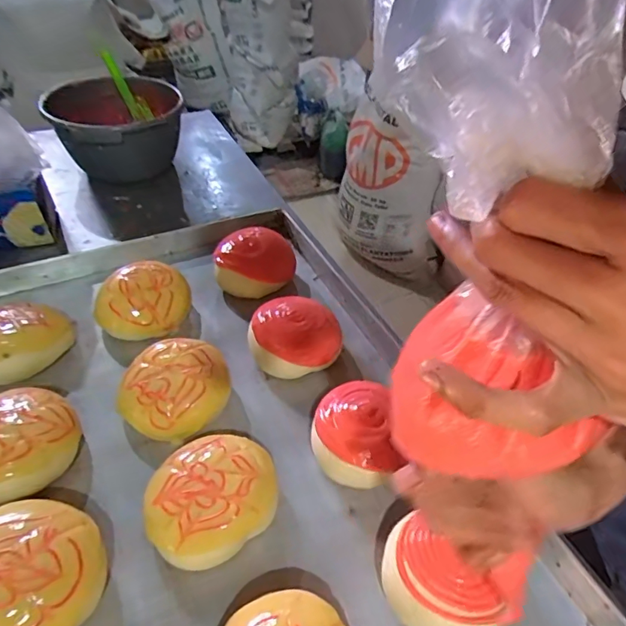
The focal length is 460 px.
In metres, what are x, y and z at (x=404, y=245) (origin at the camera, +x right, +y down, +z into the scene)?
(0.349, -0.256, 1.746)

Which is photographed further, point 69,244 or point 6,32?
point 6,32

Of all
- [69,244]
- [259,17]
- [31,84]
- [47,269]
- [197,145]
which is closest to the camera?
[47,269]

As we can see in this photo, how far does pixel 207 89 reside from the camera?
205.4 centimetres

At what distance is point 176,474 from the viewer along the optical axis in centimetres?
35.4

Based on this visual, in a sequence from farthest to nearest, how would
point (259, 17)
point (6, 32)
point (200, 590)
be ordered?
point (259, 17) > point (6, 32) > point (200, 590)

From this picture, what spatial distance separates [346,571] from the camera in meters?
0.36

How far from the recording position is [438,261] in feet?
5.88

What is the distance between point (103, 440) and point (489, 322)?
0.36 metres

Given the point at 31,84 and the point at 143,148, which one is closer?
the point at 143,148

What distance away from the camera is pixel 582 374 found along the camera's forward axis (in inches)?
6.08

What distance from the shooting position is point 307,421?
45.0cm

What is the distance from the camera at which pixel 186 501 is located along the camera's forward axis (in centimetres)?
34.0

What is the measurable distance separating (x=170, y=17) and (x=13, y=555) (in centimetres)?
199.7

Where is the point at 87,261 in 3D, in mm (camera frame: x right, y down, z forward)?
(-267, -61, 550)

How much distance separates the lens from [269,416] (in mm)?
447

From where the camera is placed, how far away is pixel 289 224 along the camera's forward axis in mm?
624

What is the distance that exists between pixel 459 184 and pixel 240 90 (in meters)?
2.06

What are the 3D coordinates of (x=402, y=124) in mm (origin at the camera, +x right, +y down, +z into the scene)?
(279, -587, 1428)

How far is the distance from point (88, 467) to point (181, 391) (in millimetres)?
96

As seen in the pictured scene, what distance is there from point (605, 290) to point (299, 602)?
10.78 inches

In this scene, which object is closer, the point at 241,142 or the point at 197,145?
the point at 197,145

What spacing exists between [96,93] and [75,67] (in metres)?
0.66
